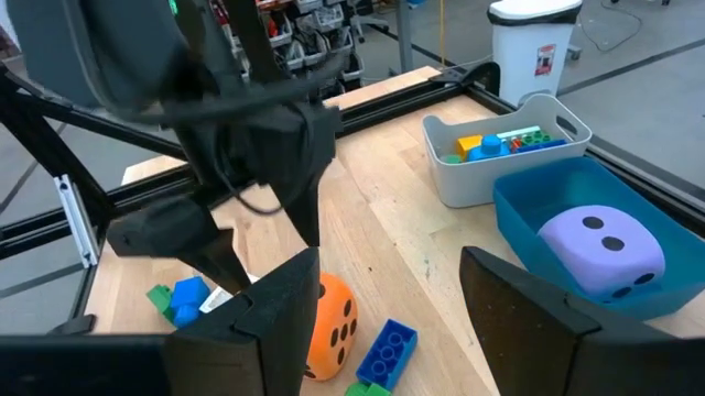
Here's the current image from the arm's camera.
<question>To keep the part of the grey tray near x=463, y=175 in view, which half of the photo should you cover, the right or left?</question>
<answer>left</answer>
<question>Which half of a non-mirrored copy of this photo contains the part of the grey tray near x=463, y=175, right or left?</question>
<answer>right</answer>
